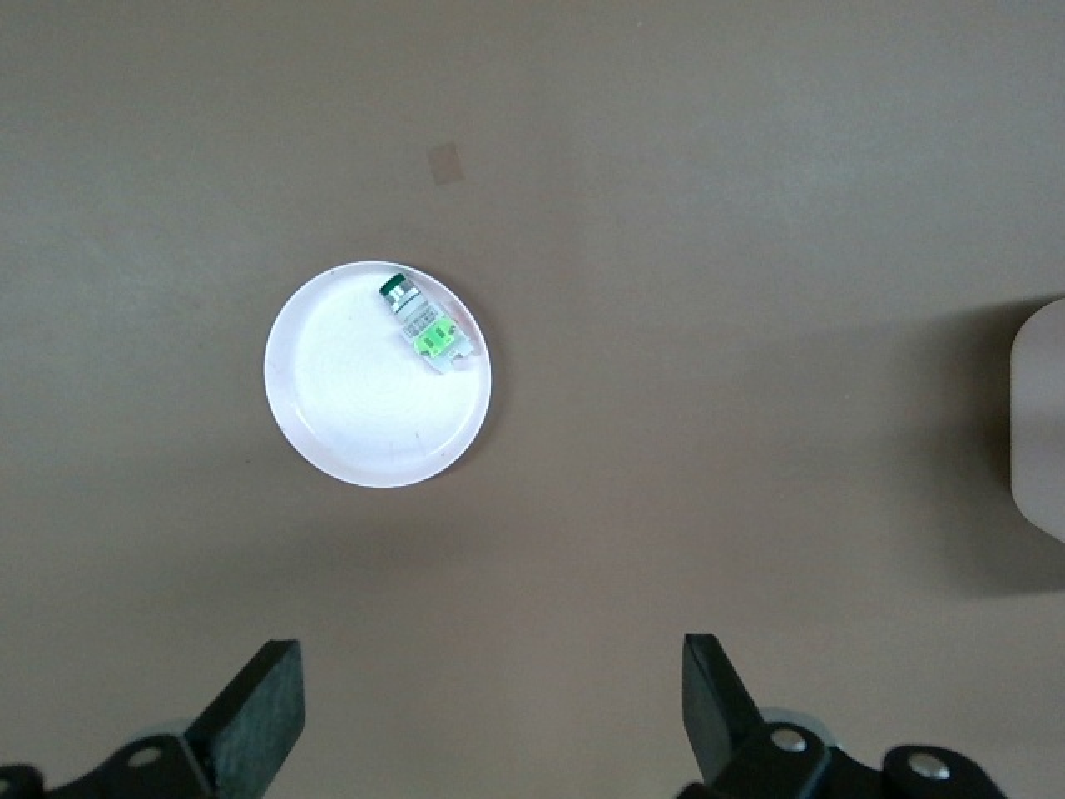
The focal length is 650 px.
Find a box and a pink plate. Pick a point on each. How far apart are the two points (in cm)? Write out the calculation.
Box: at (1040, 418), depth ≈ 48.7 cm
Pink plate: at (358, 440), depth ≈ 54.9 cm
Offset across the image ≈ 53.6 cm
Depth offset = 54.9 - 48.7 = 6.2 cm
Distance = √(offset across the image² + depth offset²) = √(53.6² + 6.2²) = 54.0 cm
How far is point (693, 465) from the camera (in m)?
0.547
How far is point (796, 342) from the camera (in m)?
0.527
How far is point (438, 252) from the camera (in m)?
0.521
